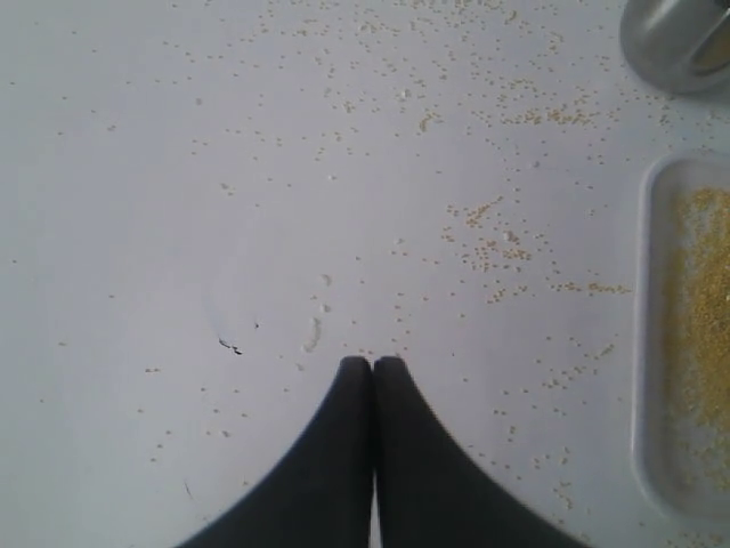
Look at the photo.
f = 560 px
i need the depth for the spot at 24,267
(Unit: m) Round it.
About 0.31 m from the camera.
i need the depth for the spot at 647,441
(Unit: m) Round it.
About 0.28 m from the camera.
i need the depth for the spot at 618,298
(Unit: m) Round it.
About 0.30 m from the camera.
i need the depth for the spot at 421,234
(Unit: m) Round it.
About 0.31 m from the camera.
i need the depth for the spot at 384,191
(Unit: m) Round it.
About 0.32 m from the camera.
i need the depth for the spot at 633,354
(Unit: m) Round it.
About 0.29 m from the camera.
